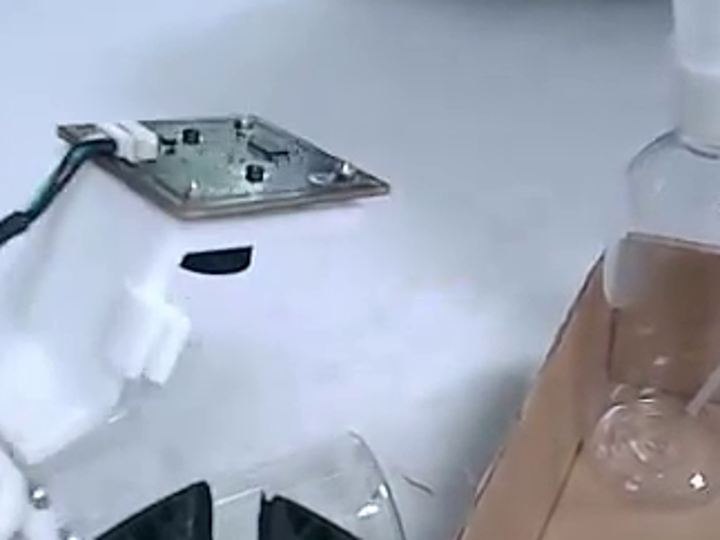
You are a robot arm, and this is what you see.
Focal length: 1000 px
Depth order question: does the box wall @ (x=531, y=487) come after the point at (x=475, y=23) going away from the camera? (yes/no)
No

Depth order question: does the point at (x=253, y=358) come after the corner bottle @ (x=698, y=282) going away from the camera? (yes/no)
Yes

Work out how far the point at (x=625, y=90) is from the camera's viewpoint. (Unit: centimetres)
Approximately 44.9 cm.

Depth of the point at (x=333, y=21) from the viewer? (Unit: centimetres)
It's about 53.4 cm away.

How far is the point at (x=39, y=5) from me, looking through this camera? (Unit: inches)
23.2 in or so.

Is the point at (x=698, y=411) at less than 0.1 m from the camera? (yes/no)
No

